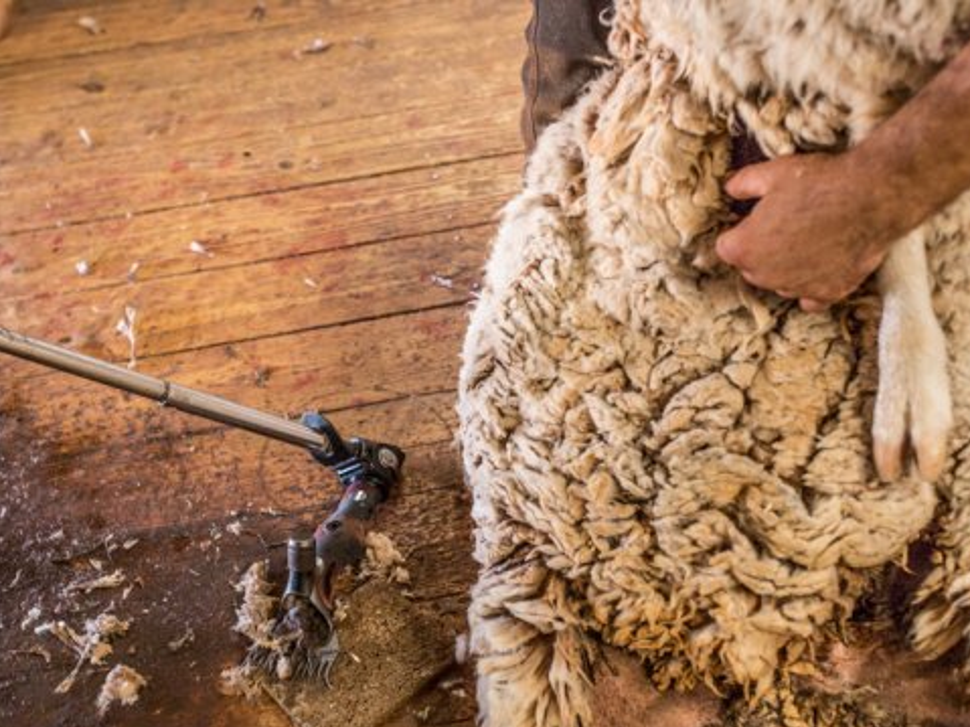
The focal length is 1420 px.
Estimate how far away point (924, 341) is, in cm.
84.2
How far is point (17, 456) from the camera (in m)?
1.29
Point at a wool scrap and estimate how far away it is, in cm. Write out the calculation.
Location: (86, 642)
Edges: (55, 691), (126, 620)
Size in pixels = sqrt((126 - 55)**2 + (691 - 620)**2) = 100 px
Real size ~ 8.1 cm
Depth = focal length * real size / size in pixels = 1420 * 8.1 / 100 = 115.0 cm
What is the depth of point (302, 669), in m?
1.11
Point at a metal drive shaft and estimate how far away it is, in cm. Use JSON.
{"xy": [92, 369], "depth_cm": 109.5}
